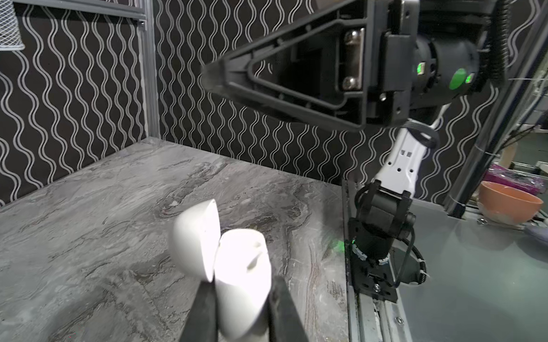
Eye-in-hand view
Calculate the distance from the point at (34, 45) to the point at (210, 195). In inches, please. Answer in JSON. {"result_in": 21}
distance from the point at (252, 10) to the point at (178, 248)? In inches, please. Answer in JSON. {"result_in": 29}
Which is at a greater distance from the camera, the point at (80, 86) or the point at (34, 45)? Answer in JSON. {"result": "point at (80, 86)"}
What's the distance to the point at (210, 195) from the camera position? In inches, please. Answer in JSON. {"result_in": 24}
